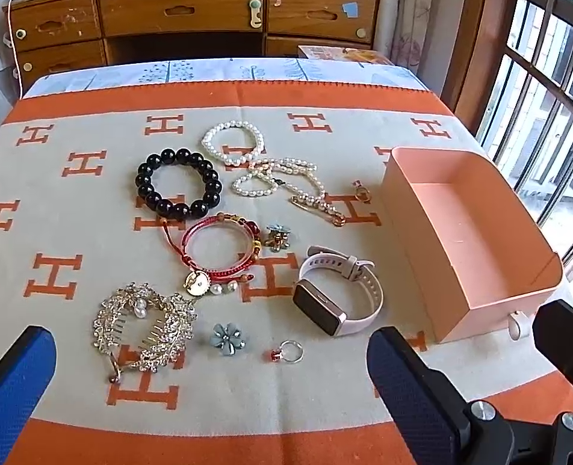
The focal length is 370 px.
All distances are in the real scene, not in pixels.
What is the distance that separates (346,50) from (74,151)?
0.79m

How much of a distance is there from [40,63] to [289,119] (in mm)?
1007

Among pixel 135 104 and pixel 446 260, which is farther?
pixel 135 104

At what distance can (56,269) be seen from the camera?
0.26m

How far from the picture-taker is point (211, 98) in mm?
456

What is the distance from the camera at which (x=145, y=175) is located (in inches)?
12.78

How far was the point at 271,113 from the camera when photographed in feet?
1.45

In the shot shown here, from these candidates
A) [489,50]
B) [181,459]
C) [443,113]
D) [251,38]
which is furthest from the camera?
[251,38]

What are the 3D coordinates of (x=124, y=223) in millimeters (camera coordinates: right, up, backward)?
(-138, 8, -297)

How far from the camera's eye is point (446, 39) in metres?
0.87

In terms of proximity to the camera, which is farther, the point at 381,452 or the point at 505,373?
the point at 505,373

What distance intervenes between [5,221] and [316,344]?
302 millimetres

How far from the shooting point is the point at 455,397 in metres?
0.08

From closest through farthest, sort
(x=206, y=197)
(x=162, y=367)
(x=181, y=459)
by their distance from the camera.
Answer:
1. (x=181, y=459)
2. (x=162, y=367)
3. (x=206, y=197)

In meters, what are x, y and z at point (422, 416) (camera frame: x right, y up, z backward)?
(0.036, -0.045, -0.081)

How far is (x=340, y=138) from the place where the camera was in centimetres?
41.7

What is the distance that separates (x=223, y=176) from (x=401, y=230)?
17.5cm

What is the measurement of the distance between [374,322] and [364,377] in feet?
0.15

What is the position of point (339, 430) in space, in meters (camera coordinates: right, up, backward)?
(0.038, -0.122, -0.207)

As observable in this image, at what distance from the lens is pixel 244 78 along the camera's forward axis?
508 millimetres

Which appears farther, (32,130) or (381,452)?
(32,130)

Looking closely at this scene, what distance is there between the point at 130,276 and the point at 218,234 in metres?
0.08

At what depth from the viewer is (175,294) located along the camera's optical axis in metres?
0.24
